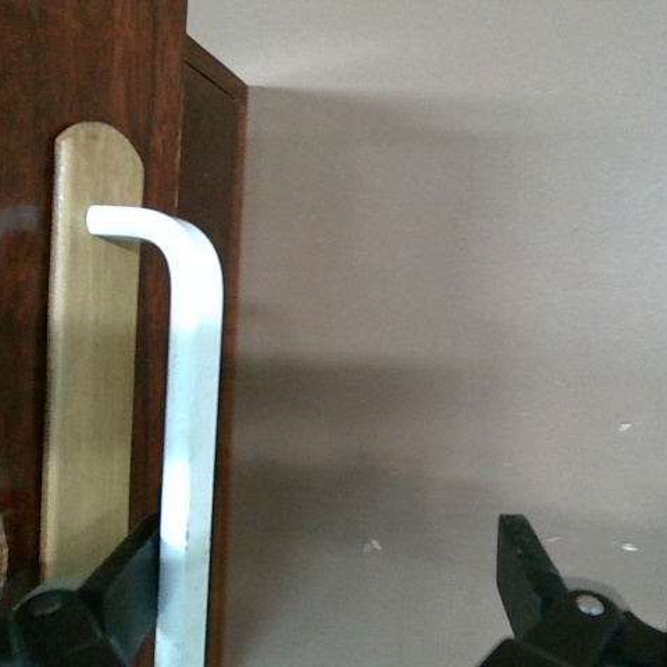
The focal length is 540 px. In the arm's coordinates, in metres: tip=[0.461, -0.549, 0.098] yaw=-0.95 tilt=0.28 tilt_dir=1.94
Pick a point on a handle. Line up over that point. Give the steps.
Handle: pixel (191, 256)
Going straight down, the gripper lands at: (411, 459)
Gap right in the image ≈ -0.018 m
Gap up in the image ≈ 0.082 m
Image right, in the arm's axes = (cos(yaw), sin(yaw)) = (cos(-0.95), sin(-0.95)) = (0.582, -0.813)
Image up, in the arm's axes = (-sin(yaw), cos(yaw)) = (0.813, 0.582)
Move = gap right × image right + gap up × image up = -0.018 × (0.582, -0.813) + 0.082 × (0.813, 0.582) = (0.056, 0.062) m
New position = tip + move = (0.461, -0.549) + (0.056, 0.062) = (0.517, -0.487) m
Distance to move = √(0.056² + 0.062²) = 0.084 m
Already lined up (within 0.02 m)? 0.084 ≥ 0.02, so no
